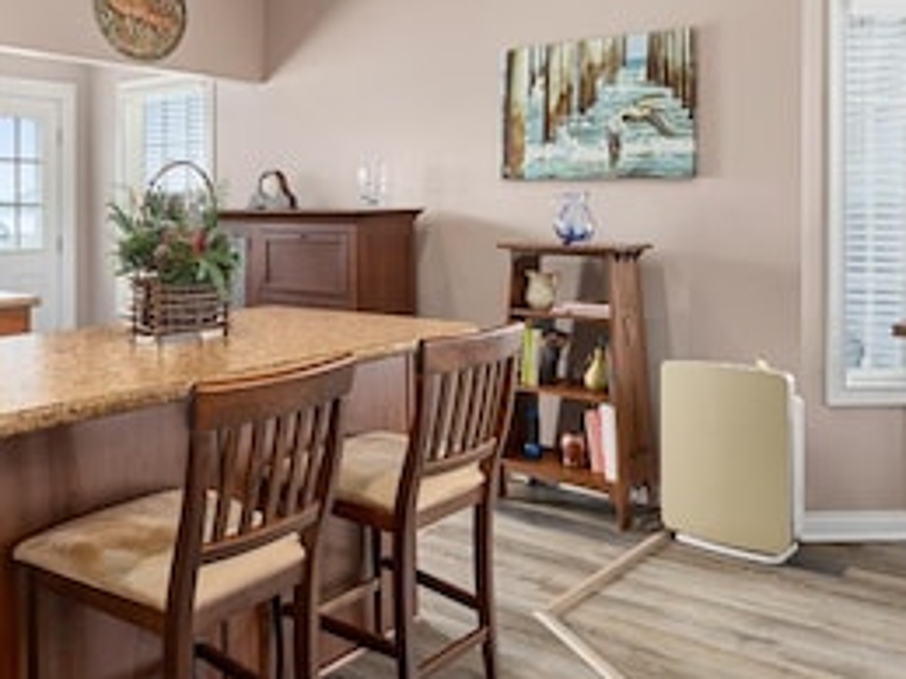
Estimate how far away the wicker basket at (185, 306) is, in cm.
254.3
